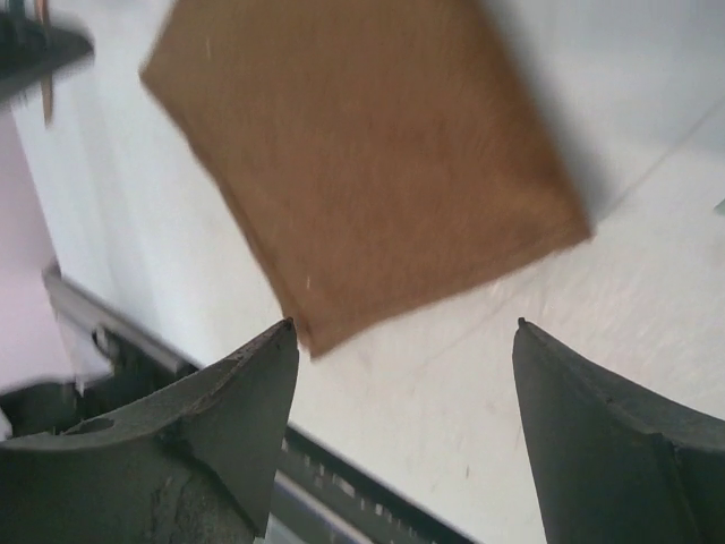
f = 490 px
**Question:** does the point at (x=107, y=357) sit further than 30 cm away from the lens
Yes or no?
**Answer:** yes

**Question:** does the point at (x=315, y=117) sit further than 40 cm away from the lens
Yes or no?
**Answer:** no

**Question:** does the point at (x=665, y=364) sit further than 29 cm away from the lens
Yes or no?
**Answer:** no

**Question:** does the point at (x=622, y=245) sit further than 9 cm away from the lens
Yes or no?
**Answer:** yes

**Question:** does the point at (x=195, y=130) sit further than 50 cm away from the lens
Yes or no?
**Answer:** no

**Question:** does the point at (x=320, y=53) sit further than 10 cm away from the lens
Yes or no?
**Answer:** yes

